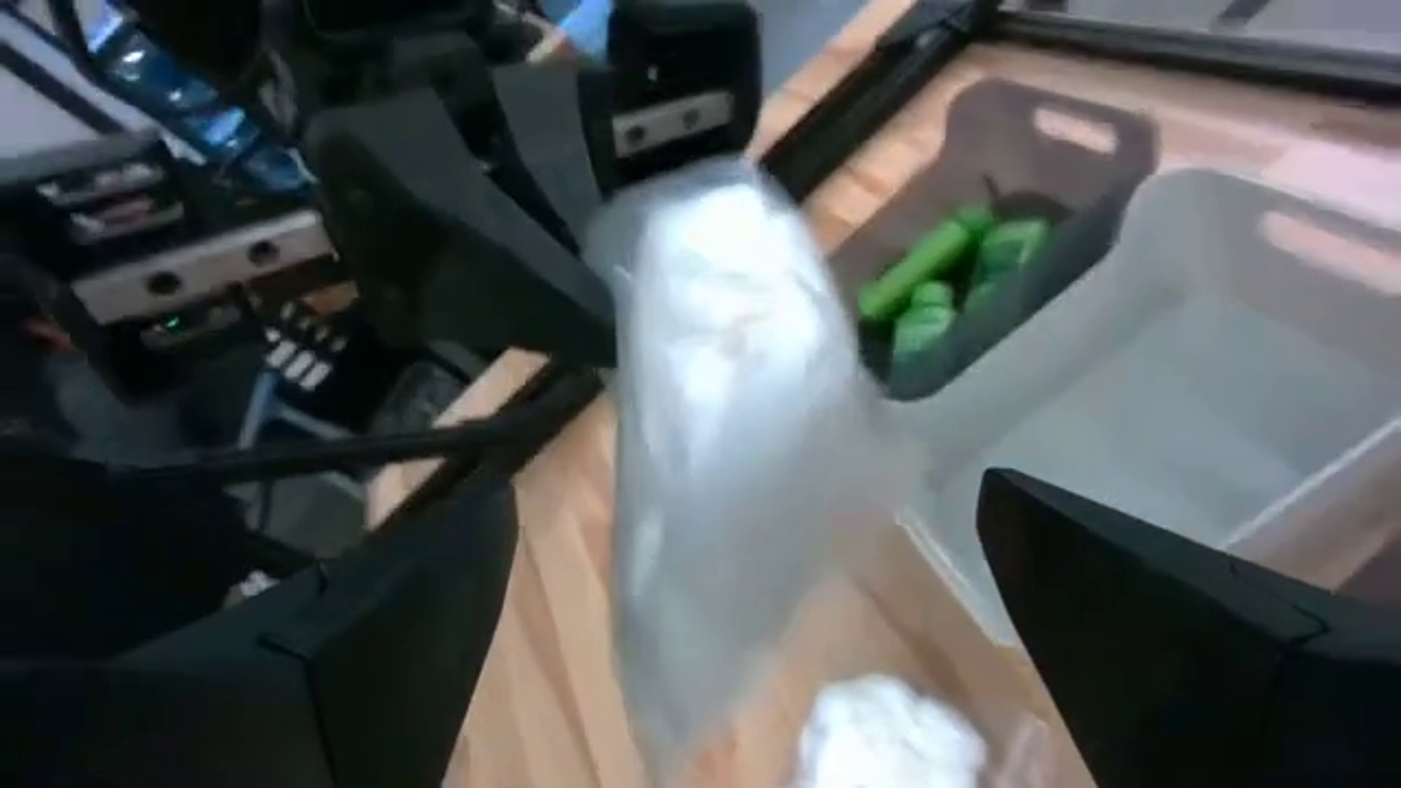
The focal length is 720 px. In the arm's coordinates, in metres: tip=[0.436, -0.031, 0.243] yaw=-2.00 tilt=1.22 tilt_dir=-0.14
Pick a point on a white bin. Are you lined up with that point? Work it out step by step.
White bin: at (1198, 375)
Spot straight below the gripper: (766, 512)
Error right in the picture ≈ 0.088 m
Error up in the picture ≈ 0.170 m
Picture right, in the arm's axes = (cos(yaw), sin(yaw)) = (cos(-2.00), sin(-2.00)) = (-0.416, -0.909)
Picture up, in the arm's axes = (-sin(yaw), cos(yaw)) = (0.909, -0.416)
Move = error right * picture right + error up * picture up = 0.088 * (-0.416, -0.909) + 0.170 * (0.909, -0.416) = (0.118, -0.151) m
Goal = tip + move = (0.436, -0.031) + (0.118, -0.151) = (0.554, -0.182) m
Length of the move = sqrt(0.118^2 + (-0.151)^2) = 0.192 m
Lined up (within 0.02 m)? 0.192 >= 0.02, so no
